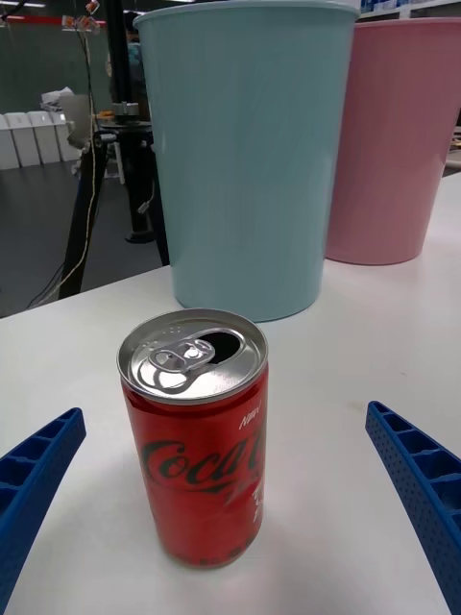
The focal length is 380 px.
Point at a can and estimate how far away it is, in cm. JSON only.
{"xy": [197, 437], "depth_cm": 11.8}
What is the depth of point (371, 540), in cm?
16.7
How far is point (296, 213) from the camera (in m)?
0.284
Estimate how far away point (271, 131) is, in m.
0.247
